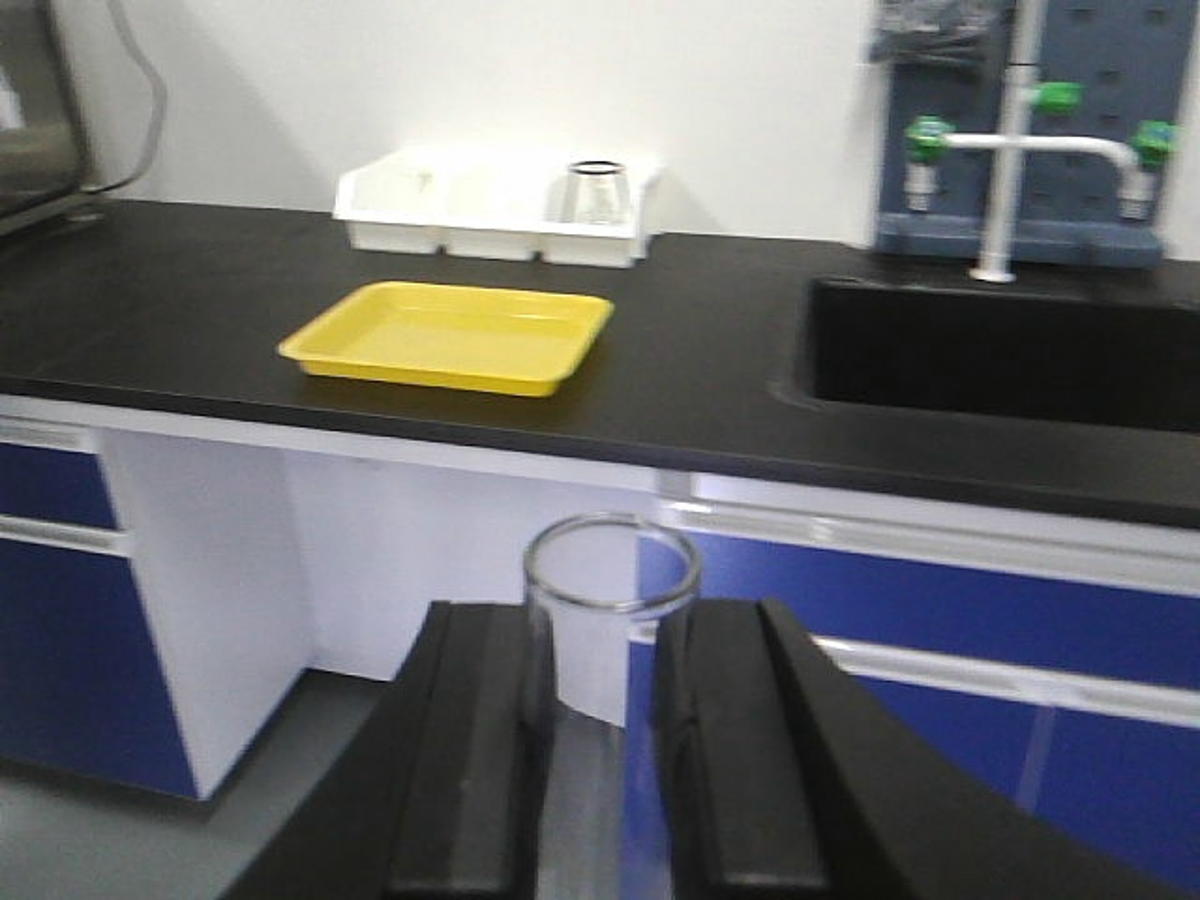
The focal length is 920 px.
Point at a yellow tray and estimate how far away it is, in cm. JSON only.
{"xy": [443, 336], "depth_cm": 115.1}
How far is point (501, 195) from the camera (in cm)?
159.0
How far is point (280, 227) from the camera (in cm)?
159.3
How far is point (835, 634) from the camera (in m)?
0.949
